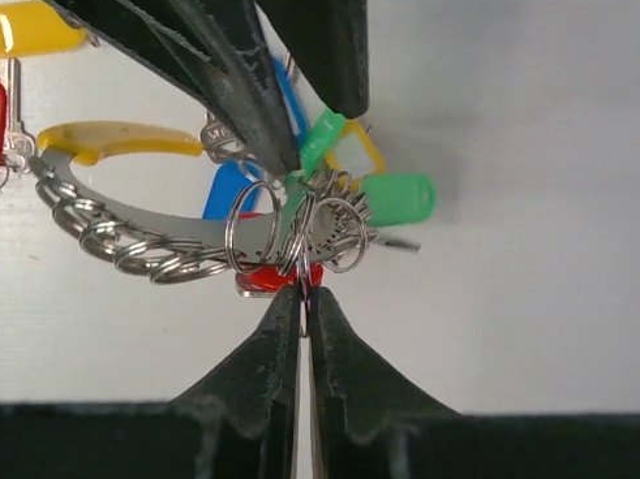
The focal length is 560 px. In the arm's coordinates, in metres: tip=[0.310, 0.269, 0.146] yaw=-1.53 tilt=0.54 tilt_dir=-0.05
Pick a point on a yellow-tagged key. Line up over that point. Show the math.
Yellow-tagged key: at (20, 29)
Where the gripper would land: (290, 170)
Offset right in the image: about -0.117 m
Offset up in the image: about 0.068 m
Image right, in the arm's axes = (cos(yaw), sin(yaw)) = (cos(-1.53), sin(-1.53)) = (0.041, -0.999)
Image up, in the arm's axes = (-sin(yaw), cos(yaw)) = (0.999, 0.041)
Move = offset right * image right + offset up * image up = -0.117 * (0.041, -0.999) + 0.068 * (0.999, 0.041) = (0.063, 0.120) m
Target = tip + move = (0.310, 0.269) + (0.063, 0.120) = (0.373, 0.389) m
Length of the move = sqrt(0.063^2 + 0.120^2) = 0.136 m
Already lined up (within 0.02 m)? 0.136 >= 0.02, so no
